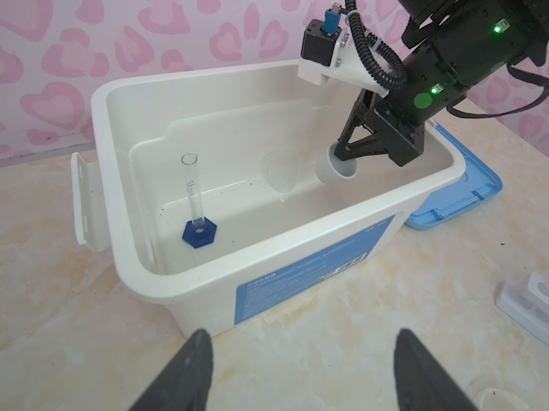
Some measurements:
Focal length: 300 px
The side-to-side move that centers the gripper on the tiny white cup @ <330, 172> is 4 centimetres right.
